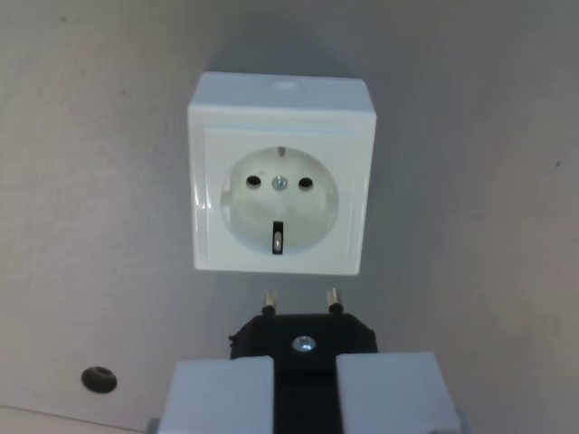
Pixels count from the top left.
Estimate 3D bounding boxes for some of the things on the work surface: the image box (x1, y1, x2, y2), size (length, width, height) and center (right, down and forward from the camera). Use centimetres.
- white power socket: [188, 72, 375, 275]; [6.1, 5.9, 5.0]; [-0.3, -1.8, 20.5] cm

